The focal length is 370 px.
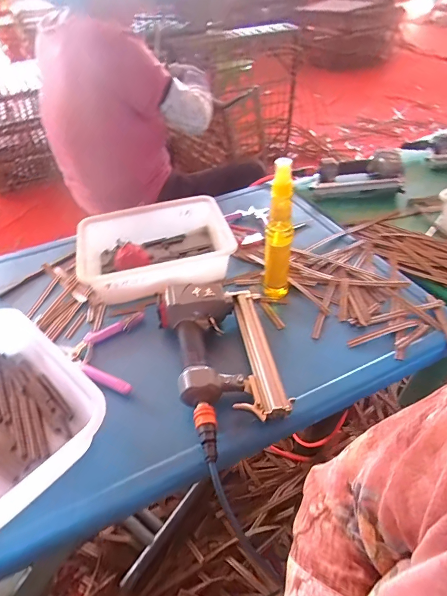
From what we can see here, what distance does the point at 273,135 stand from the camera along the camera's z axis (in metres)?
2.23

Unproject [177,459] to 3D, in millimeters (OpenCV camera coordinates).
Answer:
(-53, 188, 423)

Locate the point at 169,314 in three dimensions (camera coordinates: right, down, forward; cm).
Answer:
(-8.1, 2.4, 54.6)

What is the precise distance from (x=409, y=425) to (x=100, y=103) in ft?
2.99

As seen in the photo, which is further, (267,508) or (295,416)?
(267,508)

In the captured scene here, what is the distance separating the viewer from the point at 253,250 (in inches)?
28.49

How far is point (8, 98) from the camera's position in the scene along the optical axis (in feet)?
5.50

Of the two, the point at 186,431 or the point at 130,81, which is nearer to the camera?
the point at 186,431

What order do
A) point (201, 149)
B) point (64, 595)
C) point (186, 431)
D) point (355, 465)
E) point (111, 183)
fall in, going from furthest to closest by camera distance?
point (201, 149) > point (111, 183) > point (64, 595) > point (186, 431) > point (355, 465)

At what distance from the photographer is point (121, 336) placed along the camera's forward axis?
0.58m

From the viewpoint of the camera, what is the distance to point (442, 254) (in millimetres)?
724

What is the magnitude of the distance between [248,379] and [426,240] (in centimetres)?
52.8

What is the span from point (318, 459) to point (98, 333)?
1.981 ft

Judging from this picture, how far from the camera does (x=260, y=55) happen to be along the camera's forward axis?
6.514ft

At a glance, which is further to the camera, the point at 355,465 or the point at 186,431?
the point at 186,431

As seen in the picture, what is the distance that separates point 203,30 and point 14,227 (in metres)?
1.46

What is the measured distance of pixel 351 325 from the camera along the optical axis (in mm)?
580

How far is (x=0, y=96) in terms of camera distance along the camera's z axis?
1625 millimetres

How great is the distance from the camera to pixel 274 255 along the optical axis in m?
0.58

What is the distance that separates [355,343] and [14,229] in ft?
5.39

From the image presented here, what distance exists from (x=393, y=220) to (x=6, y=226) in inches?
64.27

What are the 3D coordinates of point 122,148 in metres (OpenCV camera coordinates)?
(-0.269, -0.398, 0.969)

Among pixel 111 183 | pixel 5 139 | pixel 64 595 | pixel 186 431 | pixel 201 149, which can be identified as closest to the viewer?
pixel 186 431
